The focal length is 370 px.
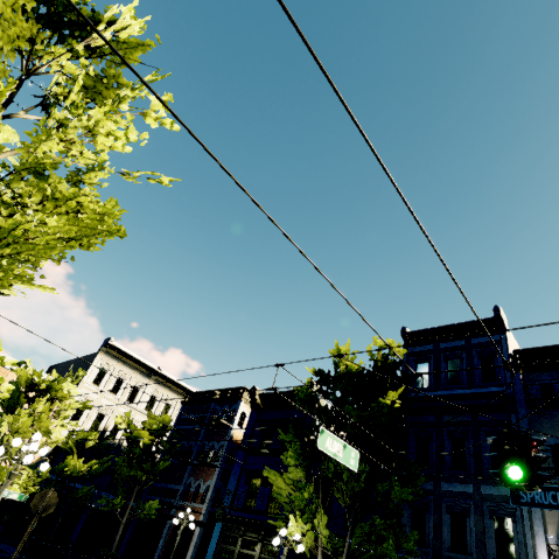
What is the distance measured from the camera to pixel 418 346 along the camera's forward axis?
65.8 ft

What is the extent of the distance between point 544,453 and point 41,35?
18.9 m

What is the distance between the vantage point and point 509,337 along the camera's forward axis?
1747 cm

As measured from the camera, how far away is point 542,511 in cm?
1275

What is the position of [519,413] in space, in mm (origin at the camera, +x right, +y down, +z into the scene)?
(10025, 5587, 14916)

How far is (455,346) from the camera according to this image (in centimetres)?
1857

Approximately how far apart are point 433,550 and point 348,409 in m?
6.20

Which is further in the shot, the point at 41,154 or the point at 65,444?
the point at 65,444

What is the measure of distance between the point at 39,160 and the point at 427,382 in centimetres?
1834

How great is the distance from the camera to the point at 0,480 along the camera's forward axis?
17662 millimetres

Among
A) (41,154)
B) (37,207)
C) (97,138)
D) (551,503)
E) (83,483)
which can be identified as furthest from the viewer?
(83,483)

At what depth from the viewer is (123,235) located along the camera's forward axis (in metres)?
7.42

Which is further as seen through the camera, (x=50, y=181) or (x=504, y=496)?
(x=504, y=496)

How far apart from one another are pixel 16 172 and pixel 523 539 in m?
17.9

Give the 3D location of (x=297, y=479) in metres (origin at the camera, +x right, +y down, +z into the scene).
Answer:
(0.72, 7.57, 14.05)

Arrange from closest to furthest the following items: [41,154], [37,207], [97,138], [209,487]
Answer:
[41,154]
[37,207]
[97,138]
[209,487]

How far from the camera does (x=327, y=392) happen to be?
1667 centimetres

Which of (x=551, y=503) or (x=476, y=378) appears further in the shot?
(x=476, y=378)

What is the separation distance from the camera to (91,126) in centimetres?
687

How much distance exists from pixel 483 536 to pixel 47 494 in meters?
14.3

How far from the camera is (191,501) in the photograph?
2428 centimetres

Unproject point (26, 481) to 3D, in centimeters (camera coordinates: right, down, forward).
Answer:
(-1165, 938, 1790)

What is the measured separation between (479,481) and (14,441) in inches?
636
